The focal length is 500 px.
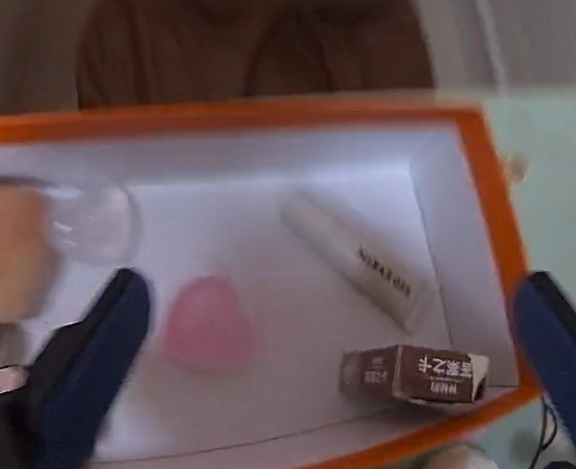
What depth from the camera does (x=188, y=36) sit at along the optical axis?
568mm

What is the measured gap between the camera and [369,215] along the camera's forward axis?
243 mm

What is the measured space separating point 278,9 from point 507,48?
1.645 feet

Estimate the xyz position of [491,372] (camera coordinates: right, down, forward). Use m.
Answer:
(0.088, 0.064, 0.204)

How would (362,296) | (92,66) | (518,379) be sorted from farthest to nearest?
(92,66) → (362,296) → (518,379)

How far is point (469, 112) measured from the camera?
0.196 m

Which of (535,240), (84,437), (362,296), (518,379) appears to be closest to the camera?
(84,437)

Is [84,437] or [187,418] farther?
[187,418]

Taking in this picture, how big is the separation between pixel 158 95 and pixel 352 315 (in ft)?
1.391

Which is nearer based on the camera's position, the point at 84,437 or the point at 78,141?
the point at 84,437

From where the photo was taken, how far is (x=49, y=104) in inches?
27.70

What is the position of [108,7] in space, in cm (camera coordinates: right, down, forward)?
(-24.0, -28.3, 57.0)

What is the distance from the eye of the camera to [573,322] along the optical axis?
84mm

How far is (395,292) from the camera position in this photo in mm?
227

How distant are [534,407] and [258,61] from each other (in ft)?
1.615

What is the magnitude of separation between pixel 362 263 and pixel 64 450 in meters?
0.169

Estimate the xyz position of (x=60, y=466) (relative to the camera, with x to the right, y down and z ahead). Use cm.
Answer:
(-3.9, 4.1, 7.3)

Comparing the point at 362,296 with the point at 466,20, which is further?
the point at 466,20

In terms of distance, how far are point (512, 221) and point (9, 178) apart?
20.4 centimetres

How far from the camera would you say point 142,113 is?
15.9 cm

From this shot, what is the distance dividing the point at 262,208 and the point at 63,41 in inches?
26.99

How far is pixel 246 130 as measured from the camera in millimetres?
181

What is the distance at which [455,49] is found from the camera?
0.941 meters
